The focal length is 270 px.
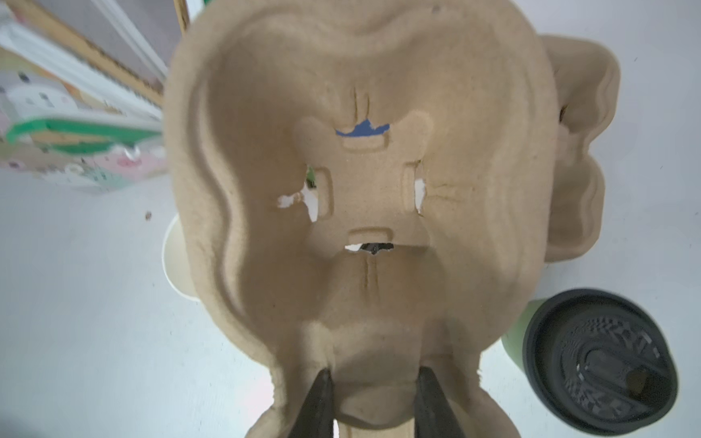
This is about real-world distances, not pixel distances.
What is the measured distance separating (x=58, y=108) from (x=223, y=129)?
0.898ft

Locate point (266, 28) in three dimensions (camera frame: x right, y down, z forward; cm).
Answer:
(-2.1, -4.5, 7.0)

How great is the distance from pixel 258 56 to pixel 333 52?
0.02 m

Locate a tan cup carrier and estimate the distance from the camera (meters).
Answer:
[364,181], 0.120 meters

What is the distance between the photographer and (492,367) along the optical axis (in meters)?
0.28

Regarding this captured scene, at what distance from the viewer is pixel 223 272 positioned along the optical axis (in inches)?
3.23

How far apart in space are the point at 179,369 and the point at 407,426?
34.8 centimetres

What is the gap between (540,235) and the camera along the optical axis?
8.1 centimetres

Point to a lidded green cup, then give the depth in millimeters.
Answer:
(601,361), 172 millimeters

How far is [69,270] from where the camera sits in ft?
1.27

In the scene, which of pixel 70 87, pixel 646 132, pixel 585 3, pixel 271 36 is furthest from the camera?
pixel 585 3

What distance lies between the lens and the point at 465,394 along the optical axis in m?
0.09

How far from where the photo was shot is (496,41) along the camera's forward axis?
73 mm

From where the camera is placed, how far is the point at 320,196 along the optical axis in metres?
0.12

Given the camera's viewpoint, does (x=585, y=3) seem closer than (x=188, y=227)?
No

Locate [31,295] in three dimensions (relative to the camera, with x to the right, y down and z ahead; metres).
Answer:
(-0.457, 0.102, 0.387)

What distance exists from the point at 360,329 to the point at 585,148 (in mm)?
293

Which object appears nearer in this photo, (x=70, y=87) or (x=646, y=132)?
(x=70, y=87)

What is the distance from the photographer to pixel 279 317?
9.1cm
